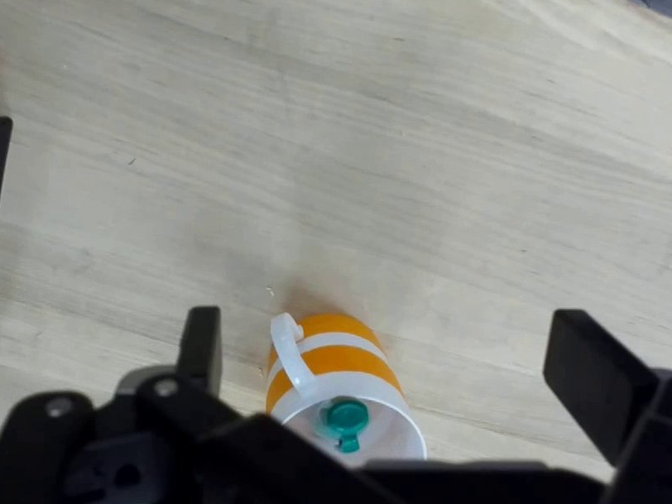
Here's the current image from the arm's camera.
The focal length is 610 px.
> For the point at (441,391) and the point at (656,31), which is farther from the camera?
[1] the point at (656,31)
[2] the point at (441,391)
[2] the point at (441,391)
> How far does the small orange-and-white banded cup at (344,362) sit from the slim teal-green marker pen at (348,419)?
[1] 0.03 m
[2] 0.02 m
[1] 0.03 m
> hey which is further back, the slim teal-green marker pen at (348,419) or the point at (348,189)
[1] the point at (348,189)
[2] the slim teal-green marker pen at (348,419)
[1] the point at (348,189)
> What is the depth value of the small orange-and-white banded cup at (344,362)?
[1] 0.28 m
[2] 0.14 m
[3] 0.58 m
[1] 0.28 m
> The point at (602,31) — depth?
[1] 0.45 m
[2] 0.30 m
[2] 0.30 m
> Report the point-to-point distance between the point at (288,153) and the point at (602,31).
[1] 0.26 m
[2] 0.43 m
[3] 0.15 m
[3] 0.15 m
> Find the distance between the point at (288,153) and the camera.
[1] 0.30 m
[2] 0.57 m
[1] 0.30 m
